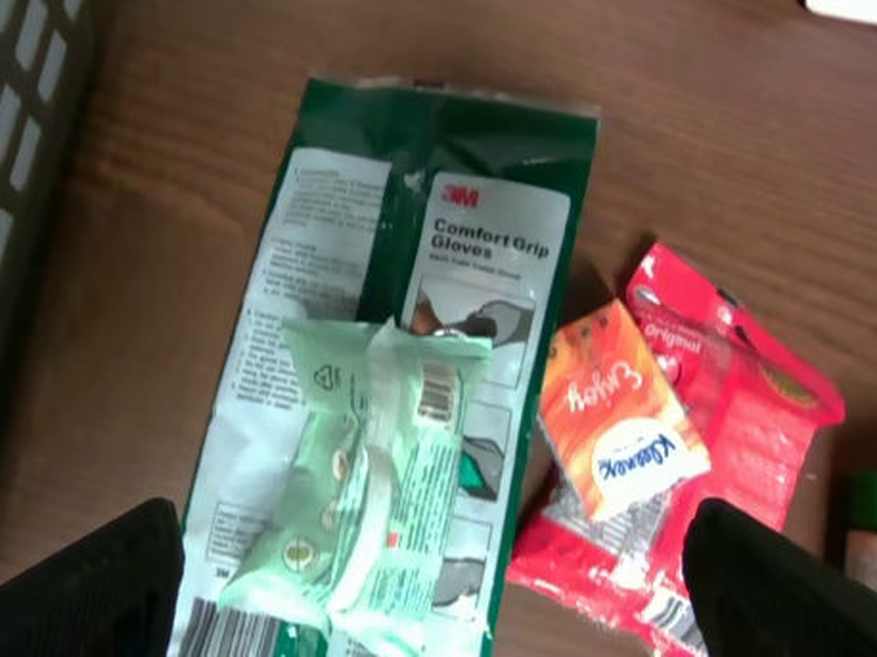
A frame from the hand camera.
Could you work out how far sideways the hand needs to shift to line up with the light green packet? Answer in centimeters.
For the light green packet: 3.0 cm left.

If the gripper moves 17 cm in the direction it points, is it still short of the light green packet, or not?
no

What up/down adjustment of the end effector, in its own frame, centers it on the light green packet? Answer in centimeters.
Approximately 10.3 cm down.

